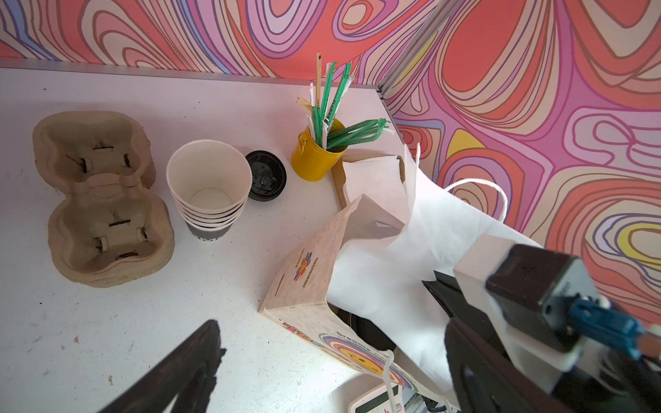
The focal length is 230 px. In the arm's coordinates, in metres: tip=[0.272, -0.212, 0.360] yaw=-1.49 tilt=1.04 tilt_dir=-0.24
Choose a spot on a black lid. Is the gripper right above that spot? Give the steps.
Black lid: at (269, 175)
Going straight down, the gripper lands at: (226, 334)
Gap right in the image ~ 0.026 m
Gap up in the image ~ 0.270 m
Image right, in the arm's axes = (cos(yaw), sin(yaw)) = (cos(-1.49), sin(-1.49)) = (0.081, -0.997)
Image up, in the arm's axes = (-sin(yaw), cos(yaw)) = (0.997, 0.081)
Move = gap right * image right + gap up * image up = 0.026 * (0.081, -0.997) + 0.270 * (0.997, 0.081) = (0.271, -0.004) m
New position = tip + move = (0.272, -0.212) + (0.271, -0.004) = (0.543, -0.216) m
Distance to move = sqrt(0.271**2 + (-0.004)**2) = 0.271 m
Lined up (within 0.02 m)? 0.271 >= 0.02, so no
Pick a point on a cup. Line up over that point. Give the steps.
Cup: at (313, 161)
Going straight down, the gripper lands at: (226, 334)
Gap right in the image ~ 0.102 m
Gap up in the image ~ 0.302 m
Image right, in the arm's axes = (cos(yaw), sin(yaw)) = (cos(-1.49), sin(-1.49)) = (0.081, -0.997)
Image up, in the arm's axes = (-sin(yaw), cos(yaw)) = (0.997, 0.081)
Move = gap right * image right + gap up * image up = 0.102 * (0.081, -0.997) + 0.302 * (0.997, 0.081) = (0.309, -0.077) m
New position = tip + move = (0.272, -0.212) + (0.309, -0.077) = (0.581, -0.289) m
Distance to move = sqrt(0.309**2 + (-0.077)**2) = 0.318 m
Already lined up (within 0.02 m)? 0.318 >= 0.02, so no
